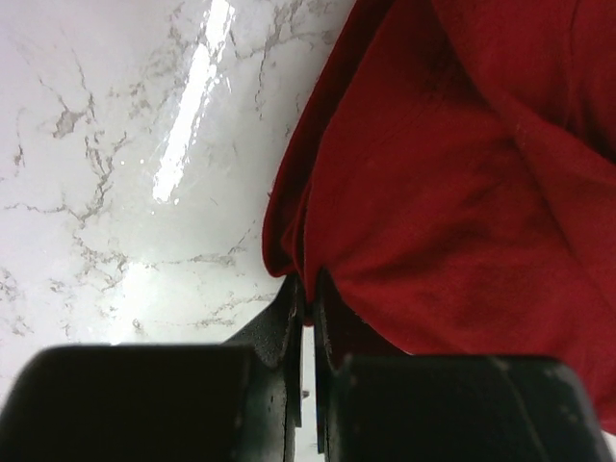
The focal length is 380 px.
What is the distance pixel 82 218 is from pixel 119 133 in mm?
37

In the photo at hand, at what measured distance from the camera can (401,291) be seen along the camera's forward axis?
0.487 feet

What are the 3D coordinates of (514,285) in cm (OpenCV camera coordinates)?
(8.3, 2.2, 15.4)

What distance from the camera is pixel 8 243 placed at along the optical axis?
0.456 ft

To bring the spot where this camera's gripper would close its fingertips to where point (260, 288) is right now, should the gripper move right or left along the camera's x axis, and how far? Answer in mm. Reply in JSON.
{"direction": "left", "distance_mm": 20}

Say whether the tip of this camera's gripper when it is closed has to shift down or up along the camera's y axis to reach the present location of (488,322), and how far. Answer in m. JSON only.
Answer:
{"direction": "down", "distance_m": 0.020}

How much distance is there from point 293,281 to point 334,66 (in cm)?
6.9

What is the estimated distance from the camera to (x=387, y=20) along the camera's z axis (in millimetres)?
106

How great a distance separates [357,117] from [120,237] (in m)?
0.096

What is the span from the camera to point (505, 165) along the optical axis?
0.434ft

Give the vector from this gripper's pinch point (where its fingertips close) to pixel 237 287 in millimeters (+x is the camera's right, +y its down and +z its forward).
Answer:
(-29, 4, 5)

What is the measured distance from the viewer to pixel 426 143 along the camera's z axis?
0.125m

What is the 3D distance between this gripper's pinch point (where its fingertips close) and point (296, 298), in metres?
0.039

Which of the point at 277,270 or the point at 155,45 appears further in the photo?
the point at 277,270

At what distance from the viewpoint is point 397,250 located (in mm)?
143

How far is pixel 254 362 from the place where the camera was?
3.7cm

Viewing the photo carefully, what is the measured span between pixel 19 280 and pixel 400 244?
15.0 centimetres

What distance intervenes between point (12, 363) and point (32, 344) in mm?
18

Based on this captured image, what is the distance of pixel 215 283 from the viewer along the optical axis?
0.153m

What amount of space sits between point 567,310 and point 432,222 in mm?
81

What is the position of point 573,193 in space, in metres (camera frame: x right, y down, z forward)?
(0.093, -0.014, 0.133)

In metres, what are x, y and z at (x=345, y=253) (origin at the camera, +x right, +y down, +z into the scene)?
(0.012, 0.008, 0.140)

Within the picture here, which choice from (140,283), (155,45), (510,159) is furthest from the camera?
(140,283)

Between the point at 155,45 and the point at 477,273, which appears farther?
the point at 477,273

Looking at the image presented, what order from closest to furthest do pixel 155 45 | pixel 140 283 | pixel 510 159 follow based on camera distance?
1. pixel 155 45
2. pixel 510 159
3. pixel 140 283

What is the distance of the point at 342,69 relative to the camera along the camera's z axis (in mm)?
112
